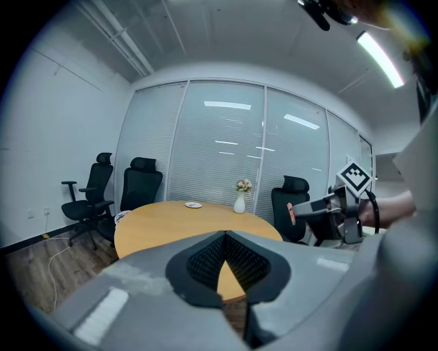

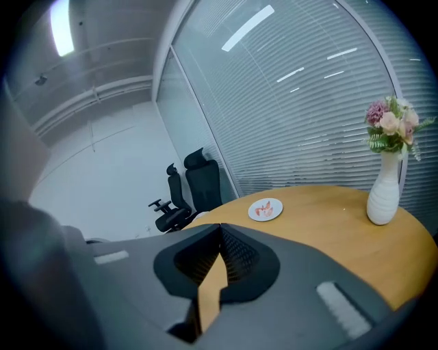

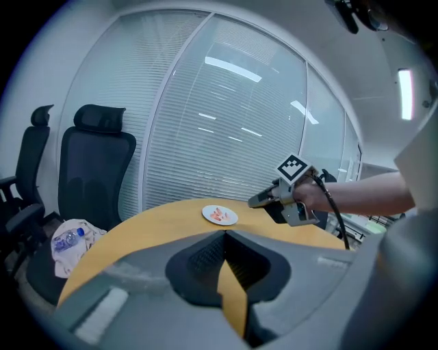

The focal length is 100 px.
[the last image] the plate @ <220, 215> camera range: 421 millimetres.
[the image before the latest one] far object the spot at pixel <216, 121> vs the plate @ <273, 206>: The spot at pixel <216, 121>.
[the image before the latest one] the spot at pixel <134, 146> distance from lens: 1435 millimetres.
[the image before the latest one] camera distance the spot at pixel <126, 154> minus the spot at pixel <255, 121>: 825 millimetres.
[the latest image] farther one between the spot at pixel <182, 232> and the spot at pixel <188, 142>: The spot at pixel <188, 142>.
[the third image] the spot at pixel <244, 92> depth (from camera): 564 millimetres.
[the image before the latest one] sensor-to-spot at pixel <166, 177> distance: 1689 millimetres.
